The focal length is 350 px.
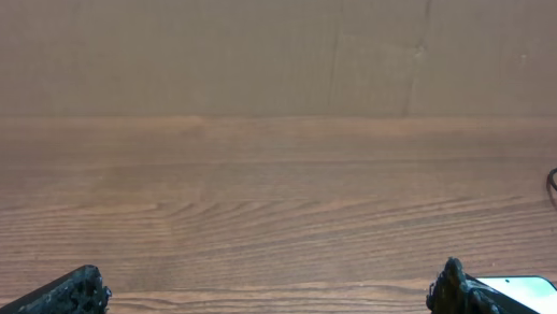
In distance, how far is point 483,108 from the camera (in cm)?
66.0

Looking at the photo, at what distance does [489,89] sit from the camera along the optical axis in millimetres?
643

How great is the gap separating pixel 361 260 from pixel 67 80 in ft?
1.761

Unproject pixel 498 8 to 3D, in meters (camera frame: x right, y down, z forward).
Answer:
(0.360, -0.244, 0.573)

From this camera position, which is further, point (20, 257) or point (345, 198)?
point (345, 198)

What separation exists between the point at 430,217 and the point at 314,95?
309mm

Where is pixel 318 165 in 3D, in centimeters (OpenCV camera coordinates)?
(5.5, 1.1, 47.9)

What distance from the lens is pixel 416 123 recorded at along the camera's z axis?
61.7 centimetres

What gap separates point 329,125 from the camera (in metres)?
0.594

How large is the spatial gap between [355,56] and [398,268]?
38.4 centimetres

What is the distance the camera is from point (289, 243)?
0.346m

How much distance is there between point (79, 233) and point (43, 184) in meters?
0.119

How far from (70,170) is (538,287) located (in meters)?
0.523

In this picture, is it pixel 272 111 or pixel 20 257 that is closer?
pixel 20 257

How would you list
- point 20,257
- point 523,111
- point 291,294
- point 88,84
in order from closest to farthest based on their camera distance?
point 291,294
point 20,257
point 88,84
point 523,111

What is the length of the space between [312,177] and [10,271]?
326 mm

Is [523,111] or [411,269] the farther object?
[523,111]

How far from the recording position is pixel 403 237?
360mm

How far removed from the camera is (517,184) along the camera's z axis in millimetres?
455

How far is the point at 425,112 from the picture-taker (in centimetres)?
65.5

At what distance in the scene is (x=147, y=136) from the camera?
53.6 cm

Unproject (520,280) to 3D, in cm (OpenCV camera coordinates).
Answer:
(21.3, 10.8, 30.5)

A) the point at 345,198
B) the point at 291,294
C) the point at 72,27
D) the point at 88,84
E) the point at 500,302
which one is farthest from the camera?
the point at 88,84
